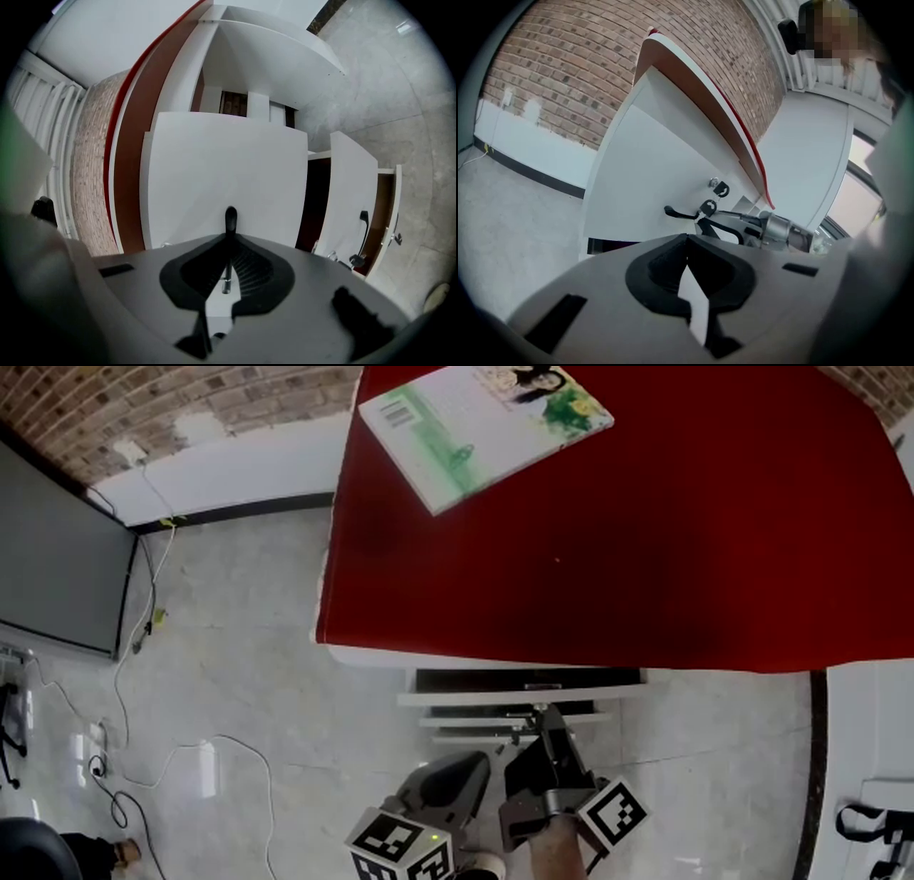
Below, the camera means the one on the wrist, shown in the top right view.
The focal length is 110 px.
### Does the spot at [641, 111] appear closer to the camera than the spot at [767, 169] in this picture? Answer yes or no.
Yes

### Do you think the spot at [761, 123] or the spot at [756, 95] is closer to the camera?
The spot at [756, 95]

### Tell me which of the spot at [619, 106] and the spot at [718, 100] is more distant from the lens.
The spot at [619, 106]

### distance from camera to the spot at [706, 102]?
15.2 cm

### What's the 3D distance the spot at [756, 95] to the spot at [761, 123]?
39.7 cm

